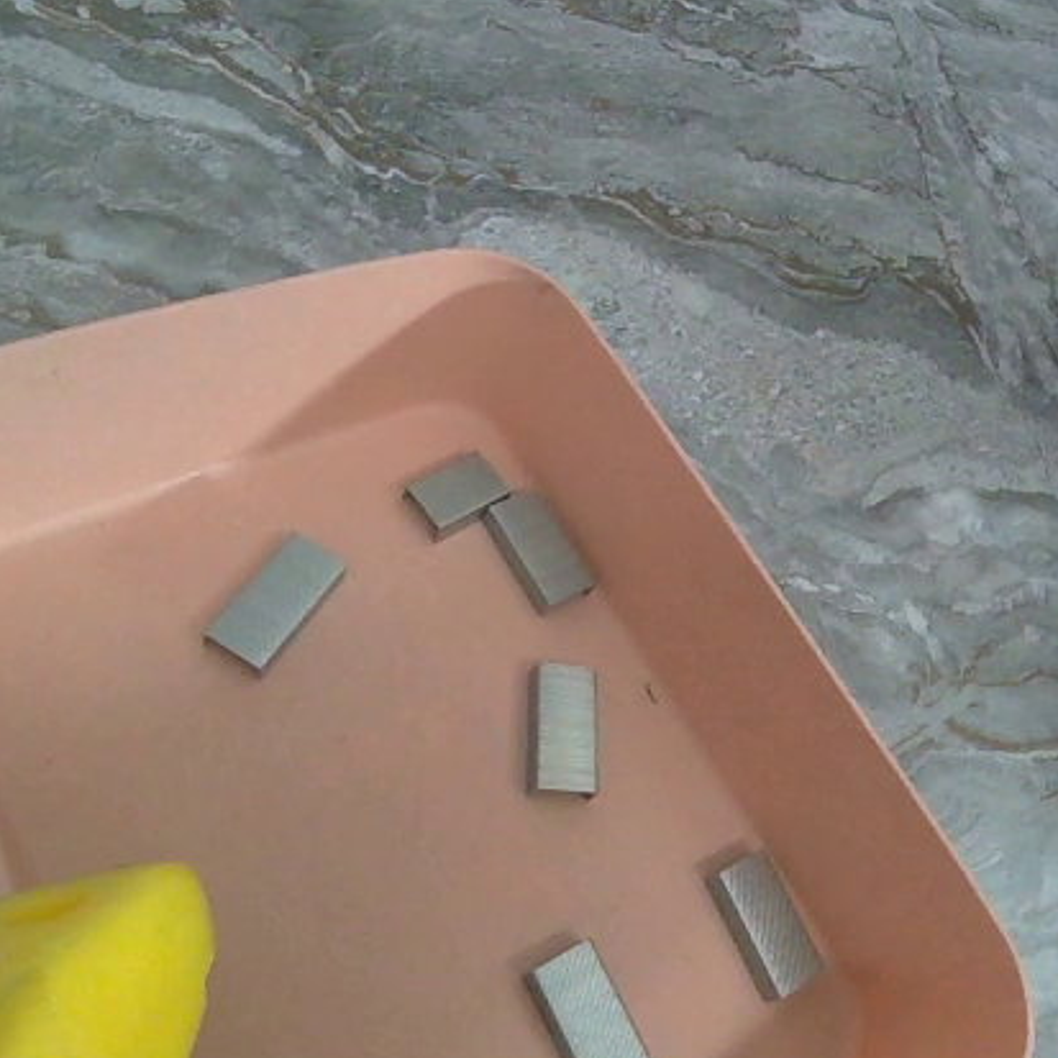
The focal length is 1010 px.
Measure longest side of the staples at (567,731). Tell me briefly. Approximately 1.0 inches.
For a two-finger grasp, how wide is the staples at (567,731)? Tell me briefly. About 0.5 inches.
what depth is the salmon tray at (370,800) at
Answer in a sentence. Its depth is about 7.2 inches.
